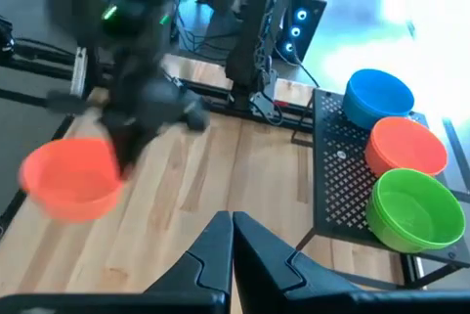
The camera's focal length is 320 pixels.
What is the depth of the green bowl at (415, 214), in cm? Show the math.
Real size ≈ 12.7 cm
Edges: (366, 210), (461, 210)
Size in pixels = 461 - 366 = 95 px
Distance from the camera = focal length × real size / size in pixels = 320 × 12.7 / 95 = 42.8 cm
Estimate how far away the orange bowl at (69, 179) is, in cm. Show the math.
Real size ≈ 10.4 cm
Edges: (68, 139), (73, 222)
Size in pixels = √((73 - 68)² + (222 - 139)²) = 83 px
Distance from the camera = focal length × real size / size in pixels = 320 × 10.4 / 83 = 40.1 cm
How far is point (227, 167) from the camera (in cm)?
69.3
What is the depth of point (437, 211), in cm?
45.6
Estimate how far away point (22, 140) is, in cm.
170.0
